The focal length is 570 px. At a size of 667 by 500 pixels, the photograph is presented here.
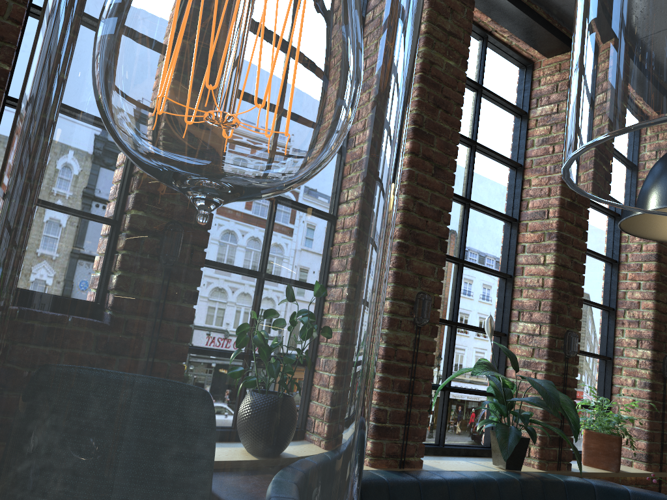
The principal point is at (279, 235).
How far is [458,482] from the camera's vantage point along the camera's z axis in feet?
7.83

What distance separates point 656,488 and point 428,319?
2514 mm

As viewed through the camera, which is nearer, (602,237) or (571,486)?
(571,486)

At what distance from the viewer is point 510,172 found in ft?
11.4

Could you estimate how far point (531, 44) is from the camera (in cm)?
341

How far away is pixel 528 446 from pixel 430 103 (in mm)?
1894

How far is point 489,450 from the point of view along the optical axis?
315cm

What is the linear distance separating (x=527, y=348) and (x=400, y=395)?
115 cm

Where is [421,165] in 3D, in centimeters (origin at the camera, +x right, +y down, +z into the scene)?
(65, -32, 260)

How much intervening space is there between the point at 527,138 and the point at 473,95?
500mm

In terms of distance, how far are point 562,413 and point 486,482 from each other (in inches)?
29.4

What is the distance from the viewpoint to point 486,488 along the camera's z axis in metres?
2.47

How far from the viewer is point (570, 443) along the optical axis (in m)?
2.66

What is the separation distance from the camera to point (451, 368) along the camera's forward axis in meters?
3.04

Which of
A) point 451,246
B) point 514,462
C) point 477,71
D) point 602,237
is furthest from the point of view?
point 602,237

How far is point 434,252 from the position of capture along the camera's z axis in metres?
2.62

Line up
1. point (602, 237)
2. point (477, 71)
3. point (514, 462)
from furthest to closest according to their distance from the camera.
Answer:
point (602, 237) → point (477, 71) → point (514, 462)

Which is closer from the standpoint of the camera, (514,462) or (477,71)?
(514,462)

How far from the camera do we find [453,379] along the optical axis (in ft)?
10.1

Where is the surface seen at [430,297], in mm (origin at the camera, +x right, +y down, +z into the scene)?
(661, 274, 2505)

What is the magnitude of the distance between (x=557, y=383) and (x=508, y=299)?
52 cm

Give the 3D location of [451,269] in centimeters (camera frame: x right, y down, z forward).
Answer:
(94, 18, 312)
